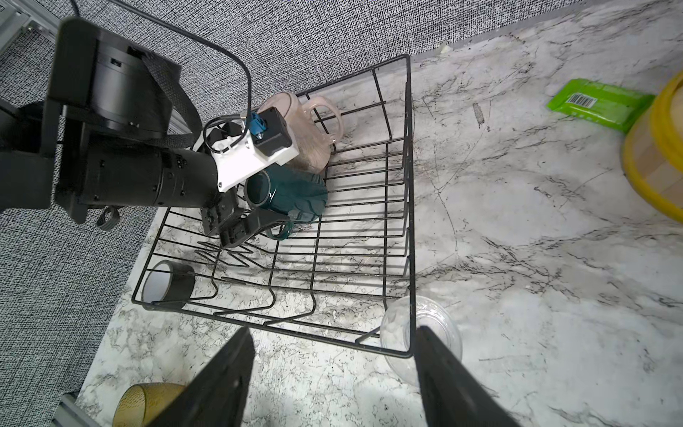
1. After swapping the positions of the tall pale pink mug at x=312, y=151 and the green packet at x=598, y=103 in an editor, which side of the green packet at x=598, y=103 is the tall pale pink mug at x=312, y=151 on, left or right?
right
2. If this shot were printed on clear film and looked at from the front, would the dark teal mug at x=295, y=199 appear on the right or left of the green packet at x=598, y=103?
left
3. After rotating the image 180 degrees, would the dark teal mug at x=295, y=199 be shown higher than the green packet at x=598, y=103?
yes
